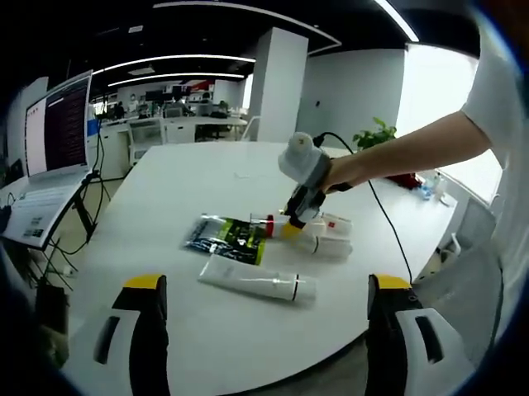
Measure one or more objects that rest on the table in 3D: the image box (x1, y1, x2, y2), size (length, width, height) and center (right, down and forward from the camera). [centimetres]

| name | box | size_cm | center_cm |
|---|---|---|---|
| white tube | [198, 255, 316, 301] | [18.5, 4.8, 3.1] | [-1.3, 13.0, 25.3] |

